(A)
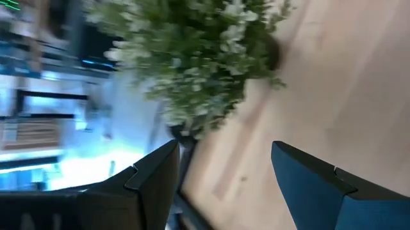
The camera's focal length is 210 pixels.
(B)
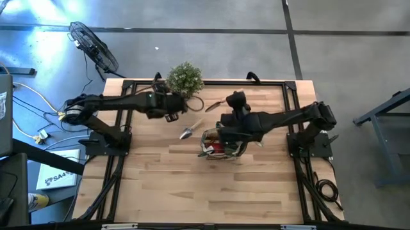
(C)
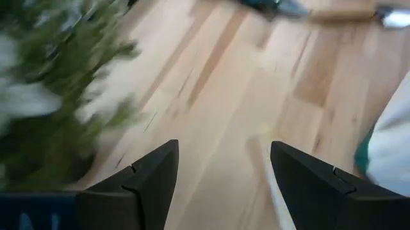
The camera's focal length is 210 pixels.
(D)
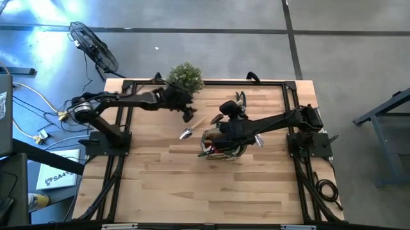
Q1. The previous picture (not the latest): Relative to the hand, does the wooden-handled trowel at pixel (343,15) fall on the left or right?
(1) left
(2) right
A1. 2

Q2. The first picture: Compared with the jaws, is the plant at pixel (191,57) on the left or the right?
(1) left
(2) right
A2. 1

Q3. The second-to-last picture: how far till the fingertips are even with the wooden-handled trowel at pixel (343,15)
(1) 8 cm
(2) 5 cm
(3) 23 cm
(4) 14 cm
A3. 3

